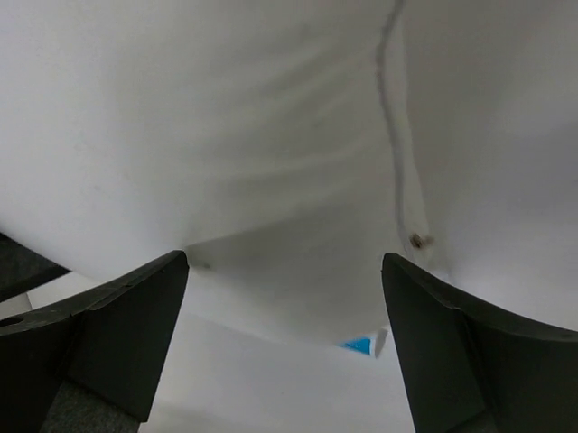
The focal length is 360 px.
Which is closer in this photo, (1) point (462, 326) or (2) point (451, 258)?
(1) point (462, 326)

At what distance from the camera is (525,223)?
0.736ft

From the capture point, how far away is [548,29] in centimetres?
19.4

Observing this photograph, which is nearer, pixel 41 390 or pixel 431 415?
pixel 41 390

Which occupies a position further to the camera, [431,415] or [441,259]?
[441,259]

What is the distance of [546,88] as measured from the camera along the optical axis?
0.664 ft

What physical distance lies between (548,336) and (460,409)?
0.027 m

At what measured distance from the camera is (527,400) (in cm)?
5.8

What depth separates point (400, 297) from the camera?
0.400 feet

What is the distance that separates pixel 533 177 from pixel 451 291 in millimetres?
163

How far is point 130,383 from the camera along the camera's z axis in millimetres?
99

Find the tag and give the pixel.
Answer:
[366, 345]

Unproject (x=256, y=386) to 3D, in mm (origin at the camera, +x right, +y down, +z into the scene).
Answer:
(-46, 195, 398)

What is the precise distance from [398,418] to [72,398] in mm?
299

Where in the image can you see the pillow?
(271, 135)

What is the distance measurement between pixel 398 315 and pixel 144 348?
0.084 metres

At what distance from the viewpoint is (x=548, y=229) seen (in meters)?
0.218

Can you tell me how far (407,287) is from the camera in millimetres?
114

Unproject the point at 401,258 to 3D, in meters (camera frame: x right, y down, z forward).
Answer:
(0.039, 0.017, 0.133)
